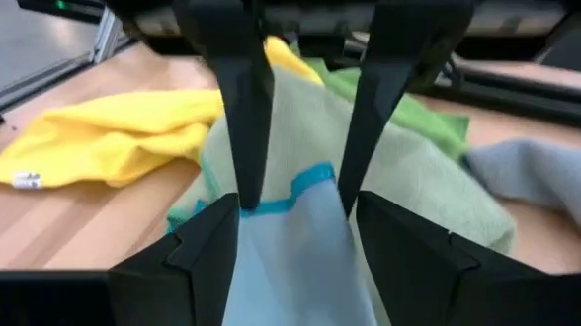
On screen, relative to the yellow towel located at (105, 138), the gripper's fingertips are lower.
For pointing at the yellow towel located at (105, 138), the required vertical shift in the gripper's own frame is down.
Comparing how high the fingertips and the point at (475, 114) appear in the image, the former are lower.
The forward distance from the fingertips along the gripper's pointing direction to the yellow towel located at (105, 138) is 17.6 cm.
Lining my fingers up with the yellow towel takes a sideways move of 15.6 cm left.
